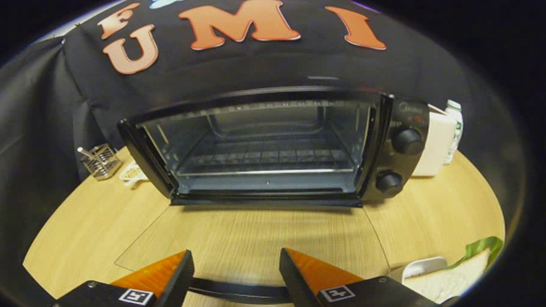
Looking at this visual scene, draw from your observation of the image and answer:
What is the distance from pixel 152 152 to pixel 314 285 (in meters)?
0.292

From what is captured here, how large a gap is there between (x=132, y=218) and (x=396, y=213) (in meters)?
0.512

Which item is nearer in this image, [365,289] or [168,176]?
[365,289]

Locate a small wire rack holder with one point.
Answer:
(101, 160)

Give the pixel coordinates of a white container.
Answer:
(432, 142)

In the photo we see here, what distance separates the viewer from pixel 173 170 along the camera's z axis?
1.025 ft

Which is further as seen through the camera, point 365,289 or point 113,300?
point 365,289

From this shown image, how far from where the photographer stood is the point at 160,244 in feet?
0.816

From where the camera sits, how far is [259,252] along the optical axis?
23.2cm

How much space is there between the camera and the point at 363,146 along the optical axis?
21.6cm

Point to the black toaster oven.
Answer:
[266,145]

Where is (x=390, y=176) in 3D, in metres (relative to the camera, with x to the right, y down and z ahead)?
(0.146, 0.024, 0.212)

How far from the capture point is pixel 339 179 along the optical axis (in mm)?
292

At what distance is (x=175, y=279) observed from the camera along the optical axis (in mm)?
77

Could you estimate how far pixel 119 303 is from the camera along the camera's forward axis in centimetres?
3.8

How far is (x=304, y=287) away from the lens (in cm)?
8.0

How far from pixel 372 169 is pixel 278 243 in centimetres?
16.5

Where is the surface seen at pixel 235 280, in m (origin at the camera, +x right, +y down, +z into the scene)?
(-0.040, 0.178, 0.193)

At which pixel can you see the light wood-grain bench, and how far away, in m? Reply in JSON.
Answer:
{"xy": [242, 239], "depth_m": 0.255}

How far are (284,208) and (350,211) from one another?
4.20 inches

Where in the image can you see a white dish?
[421, 266]
